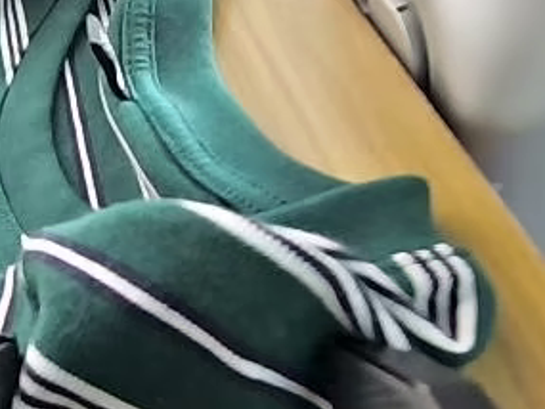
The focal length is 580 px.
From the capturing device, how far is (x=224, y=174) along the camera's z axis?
0.136 m

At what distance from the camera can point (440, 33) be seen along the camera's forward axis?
0.454ft

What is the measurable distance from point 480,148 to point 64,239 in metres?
0.098

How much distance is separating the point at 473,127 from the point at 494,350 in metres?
0.055

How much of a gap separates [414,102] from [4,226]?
0.105 meters

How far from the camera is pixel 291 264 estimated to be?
0.087m

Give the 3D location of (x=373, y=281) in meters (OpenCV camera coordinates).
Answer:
(0.015, 0.012, 0.092)

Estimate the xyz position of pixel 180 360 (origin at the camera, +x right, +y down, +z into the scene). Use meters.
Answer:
(-0.013, 0.023, 0.081)

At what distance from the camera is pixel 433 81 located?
14.8 cm

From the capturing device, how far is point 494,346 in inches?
4.16

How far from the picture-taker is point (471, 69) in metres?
0.135

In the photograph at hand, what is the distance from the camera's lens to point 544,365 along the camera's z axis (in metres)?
0.105

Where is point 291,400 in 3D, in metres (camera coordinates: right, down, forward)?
(0.003, 0.030, 0.088)

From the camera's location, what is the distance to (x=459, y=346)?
93 mm

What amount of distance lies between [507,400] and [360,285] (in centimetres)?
3.4

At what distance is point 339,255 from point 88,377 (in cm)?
4.3

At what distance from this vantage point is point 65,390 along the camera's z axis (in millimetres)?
80
